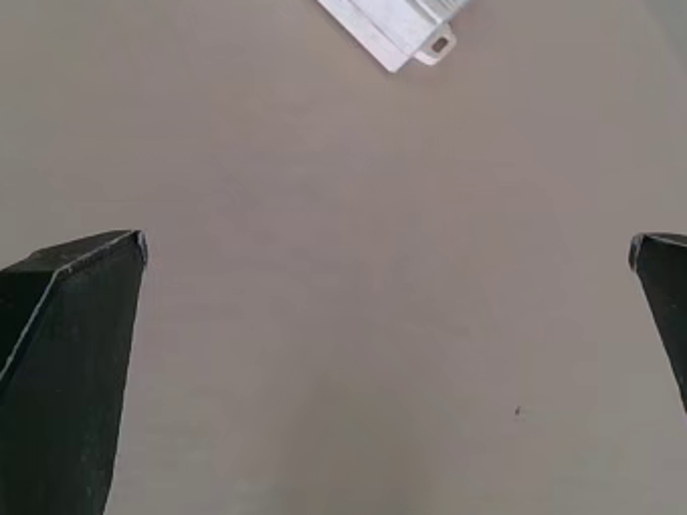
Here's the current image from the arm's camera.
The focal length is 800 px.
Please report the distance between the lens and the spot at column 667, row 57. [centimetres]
Somewhere near 37.7 centimetres.
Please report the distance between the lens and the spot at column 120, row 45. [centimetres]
25.2 centimetres or so.
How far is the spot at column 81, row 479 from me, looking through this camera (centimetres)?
Approximately 8.0 centimetres.
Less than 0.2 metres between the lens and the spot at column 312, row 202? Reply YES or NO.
NO
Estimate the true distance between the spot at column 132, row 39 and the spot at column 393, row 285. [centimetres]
Looks like 11.9 centimetres.
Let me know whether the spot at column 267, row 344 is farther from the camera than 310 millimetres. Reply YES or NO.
NO
